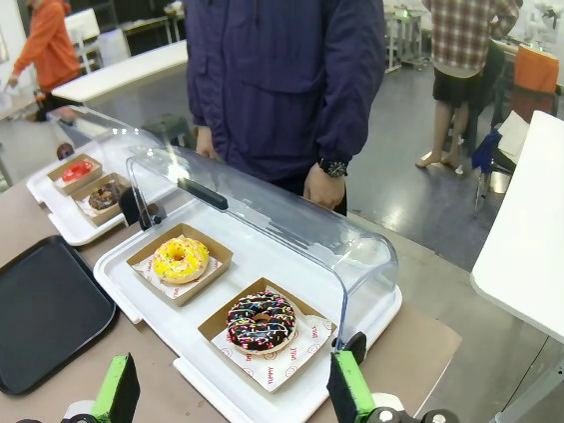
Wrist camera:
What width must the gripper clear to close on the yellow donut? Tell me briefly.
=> Probably around 95 mm.
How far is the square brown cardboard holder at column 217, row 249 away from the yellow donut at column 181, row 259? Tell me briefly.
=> 64 mm
